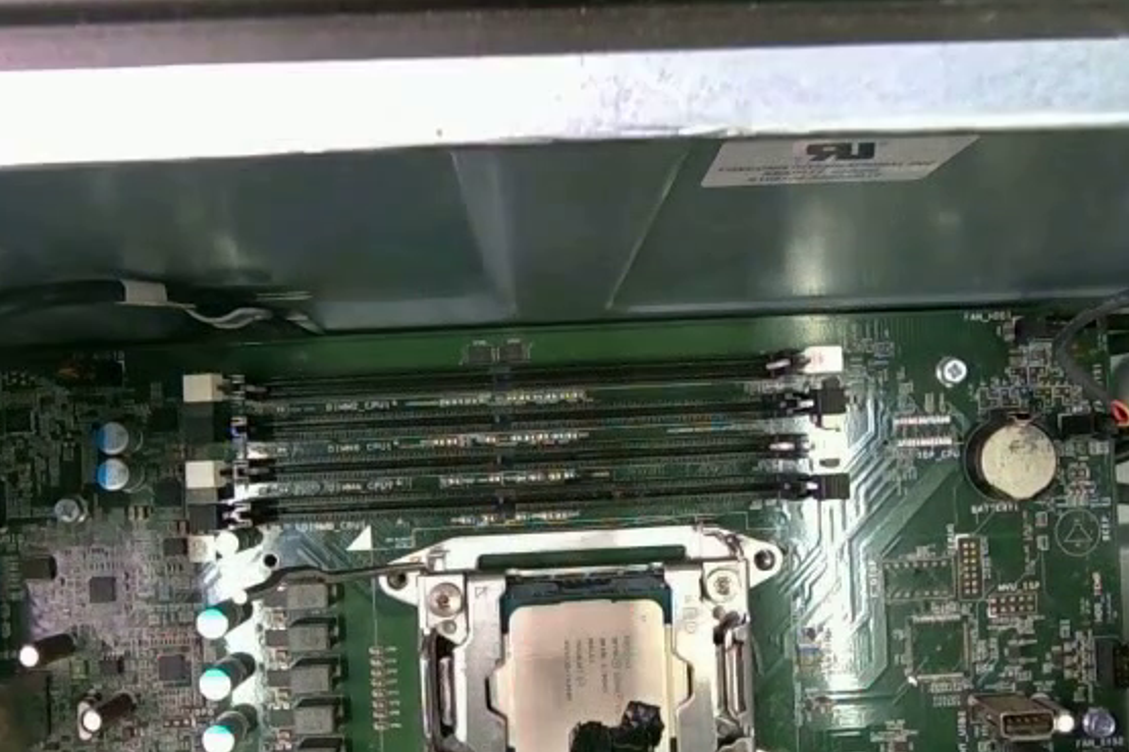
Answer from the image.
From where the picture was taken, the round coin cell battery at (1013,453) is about 20.8 centimetres away.
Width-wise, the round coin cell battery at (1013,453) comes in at 2.3 centimetres.
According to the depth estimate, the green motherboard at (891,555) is 21.3 centimetres from the camera.
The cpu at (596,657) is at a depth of 20.2 centimetres.
